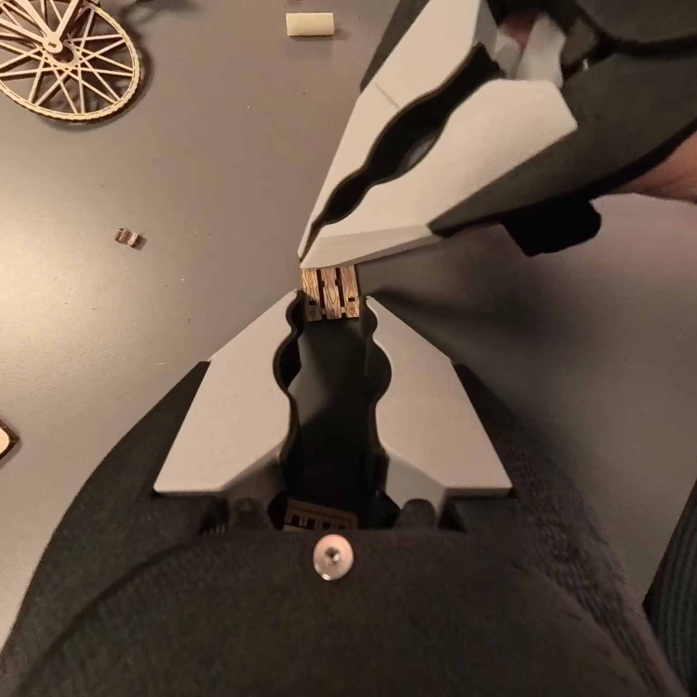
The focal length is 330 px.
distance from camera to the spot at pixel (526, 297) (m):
0.166
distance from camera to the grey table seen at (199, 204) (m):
0.155
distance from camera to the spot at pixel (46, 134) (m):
0.152
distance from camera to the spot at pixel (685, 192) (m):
0.105
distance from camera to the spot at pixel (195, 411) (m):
0.079
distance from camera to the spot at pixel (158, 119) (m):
0.162
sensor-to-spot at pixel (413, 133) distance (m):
0.112
